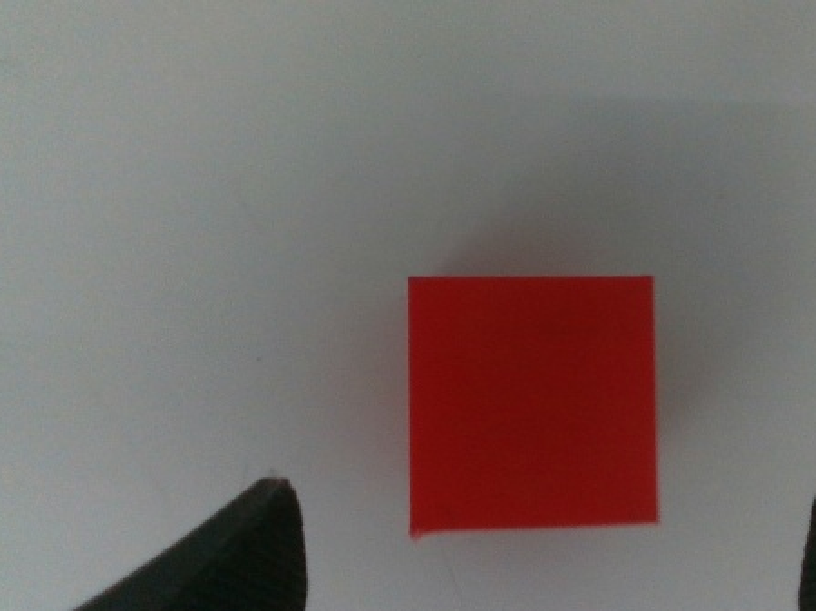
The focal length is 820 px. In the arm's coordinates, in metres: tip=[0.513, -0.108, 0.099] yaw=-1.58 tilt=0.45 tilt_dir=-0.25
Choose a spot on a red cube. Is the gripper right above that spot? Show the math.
Red cube: at (532, 403)
Spot straight below the gripper: (519, 520)
Offset right in the image ≈ 0.002 m
Offset up in the image ≈ 0.021 m
Image right, in the arm's axes = (cos(yaw), sin(yaw)) = (cos(-1.58), sin(-1.58)) = (-0.009, -1.000)
Image up, in the arm's axes = (-sin(yaw), cos(yaw)) = (1.000, -0.009)
Move = offset right × image right + offset up × image up = 0.002 × (-0.009, -1.000) + 0.021 × (1.000, -0.009) = (0.021, -0.002) m
New position = tip + move = (0.513, -0.108) + (0.021, -0.002) = (0.534, -0.110) m
Length of the move = √(0.021² + (-0.002)²) = 0.021 m
Lined up (within 0.02 m)? 0.021 ≥ 0.02, so no
